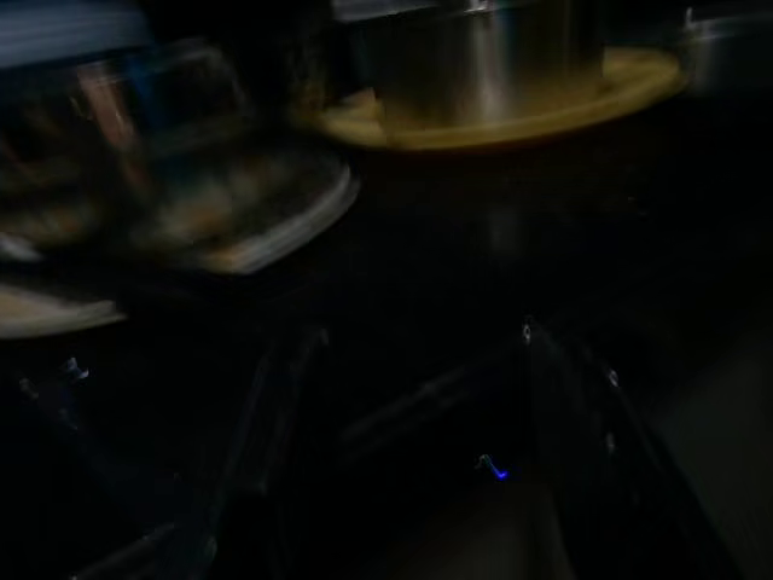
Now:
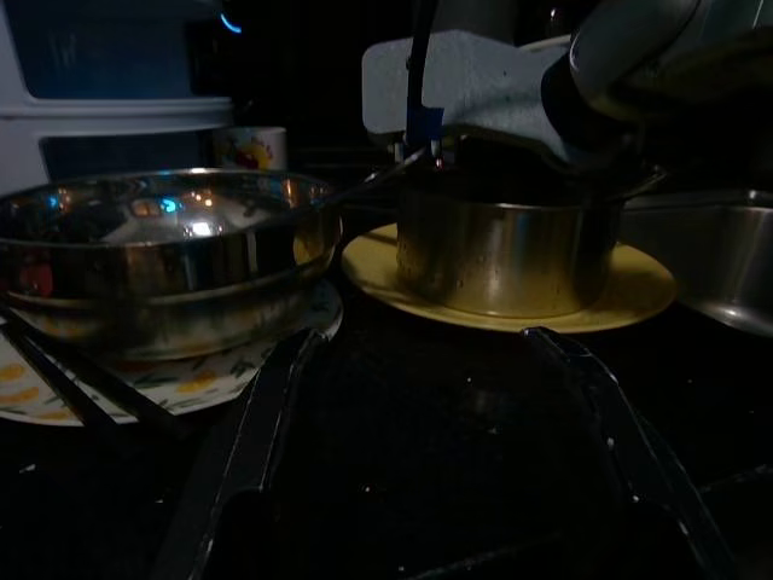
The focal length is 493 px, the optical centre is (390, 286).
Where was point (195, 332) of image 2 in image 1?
[205, 195]
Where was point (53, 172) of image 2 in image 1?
out of view
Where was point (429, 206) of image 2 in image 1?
[406, 36]
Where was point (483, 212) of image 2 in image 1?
[464, 25]
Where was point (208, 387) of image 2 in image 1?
[234, 254]
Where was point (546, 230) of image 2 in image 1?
[534, 28]
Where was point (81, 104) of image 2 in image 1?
out of view
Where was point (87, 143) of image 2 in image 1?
out of view
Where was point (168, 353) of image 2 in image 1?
[182, 227]
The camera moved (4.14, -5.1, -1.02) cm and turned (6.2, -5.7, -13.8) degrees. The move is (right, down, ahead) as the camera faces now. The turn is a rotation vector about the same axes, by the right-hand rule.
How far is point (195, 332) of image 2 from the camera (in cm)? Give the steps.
Same point in image 1: (205, 195)
Lens distortion: small
With the camera's turn undone = (205, 195) rotated by (-6.2, 5.7, 13.8) degrees = (281, 217)
Parallax in y = 217 - 332 = -115 px
Pixels from centre = 217 - 286 = -69 px
Depth = (focal length * move down - pixels from centre * move ahead) / parallax = (493 * (-5.1) - (-69) * (-1.02)) / (-115) = (-2514.3 - 70.38) / (-115) = -2584.68 / (-115) = 22.5 cm
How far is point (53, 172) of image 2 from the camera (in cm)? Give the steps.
Same point in image 1: out of view, so can't triangulate
Depth: about 36.7 cm
